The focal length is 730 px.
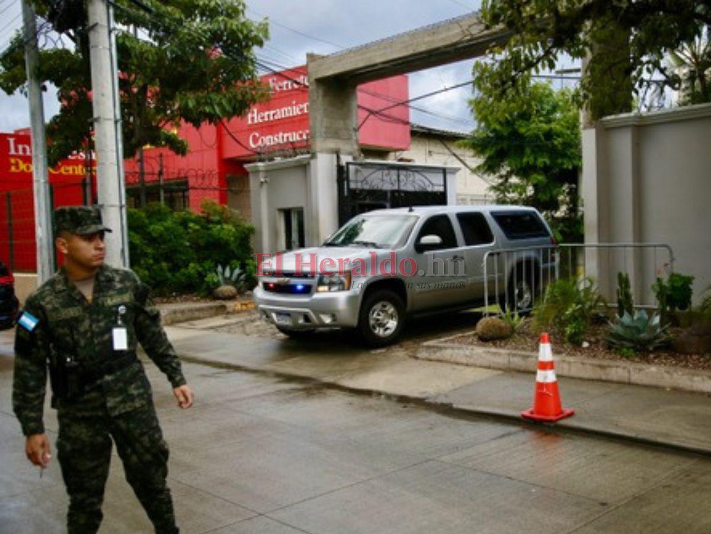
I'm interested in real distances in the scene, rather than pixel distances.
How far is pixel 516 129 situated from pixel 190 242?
1107cm

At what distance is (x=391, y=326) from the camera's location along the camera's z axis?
10.1m

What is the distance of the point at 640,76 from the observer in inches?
333

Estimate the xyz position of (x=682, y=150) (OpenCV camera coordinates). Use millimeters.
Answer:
(4333, -1544, 9633)

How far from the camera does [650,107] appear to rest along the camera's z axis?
998 cm

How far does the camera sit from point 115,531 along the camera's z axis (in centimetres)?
425

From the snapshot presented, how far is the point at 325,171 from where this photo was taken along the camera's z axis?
15.4m

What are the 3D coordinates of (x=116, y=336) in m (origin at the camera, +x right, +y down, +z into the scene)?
(-1.16, 0.33, 3.52)

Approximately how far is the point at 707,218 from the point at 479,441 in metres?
5.33

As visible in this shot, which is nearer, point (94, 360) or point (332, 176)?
point (94, 360)

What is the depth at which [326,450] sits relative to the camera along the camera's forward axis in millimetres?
5789

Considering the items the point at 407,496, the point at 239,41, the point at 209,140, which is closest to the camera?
the point at 407,496

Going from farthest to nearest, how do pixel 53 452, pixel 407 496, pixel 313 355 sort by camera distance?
pixel 313 355
pixel 53 452
pixel 407 496

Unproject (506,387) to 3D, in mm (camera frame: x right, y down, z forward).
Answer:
(1592, 1268, 7641)

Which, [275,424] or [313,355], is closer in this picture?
[275,424]

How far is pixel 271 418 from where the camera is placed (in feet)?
22.6

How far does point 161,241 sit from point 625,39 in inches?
395

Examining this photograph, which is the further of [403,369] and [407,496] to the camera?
[403,369]

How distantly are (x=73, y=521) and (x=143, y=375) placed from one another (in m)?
0.75

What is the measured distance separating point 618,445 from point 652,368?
72.6 inches

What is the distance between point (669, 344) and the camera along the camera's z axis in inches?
313

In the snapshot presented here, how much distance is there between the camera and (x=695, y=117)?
31.0 ft

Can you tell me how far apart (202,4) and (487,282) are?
8333mm
